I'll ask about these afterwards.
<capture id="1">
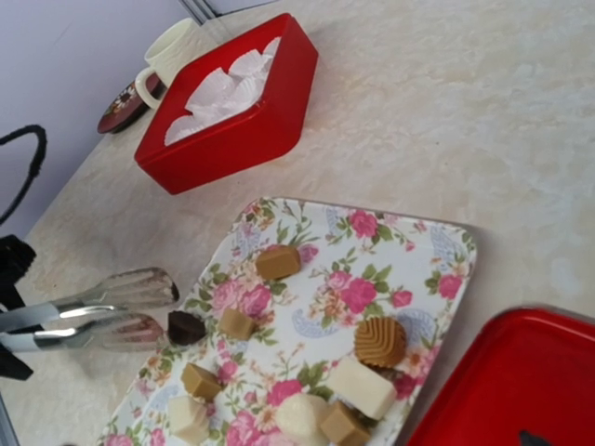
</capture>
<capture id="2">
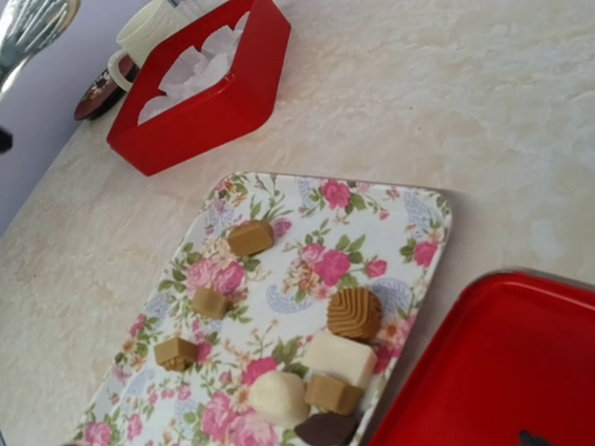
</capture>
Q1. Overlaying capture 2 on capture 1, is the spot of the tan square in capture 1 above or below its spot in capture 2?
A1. below

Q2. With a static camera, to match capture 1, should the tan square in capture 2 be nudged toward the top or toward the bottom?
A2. toward the bottom

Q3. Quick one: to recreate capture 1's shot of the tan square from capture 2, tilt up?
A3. yes

